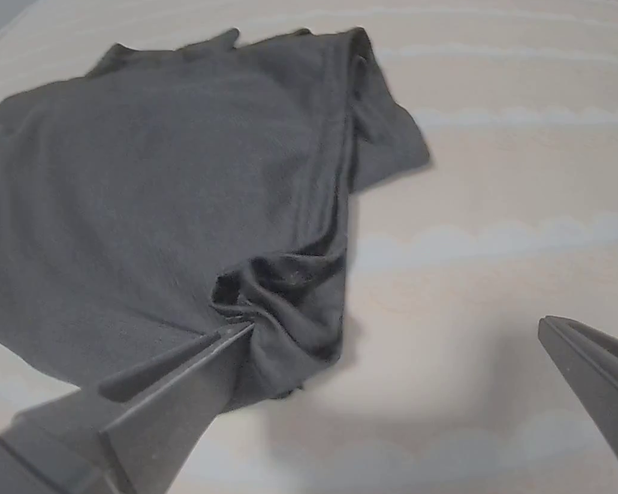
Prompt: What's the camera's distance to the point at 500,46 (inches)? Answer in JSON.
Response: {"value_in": 6.6}

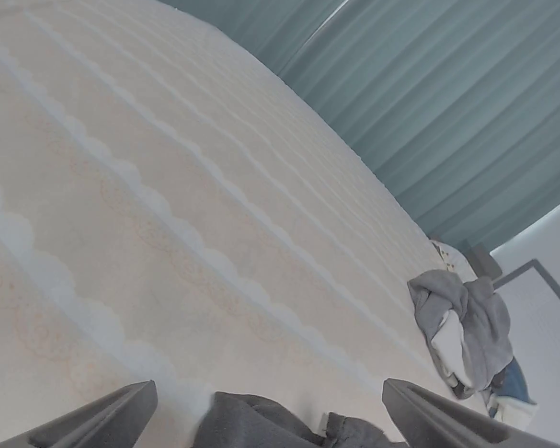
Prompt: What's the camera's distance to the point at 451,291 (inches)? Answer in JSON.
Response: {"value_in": 14.7}

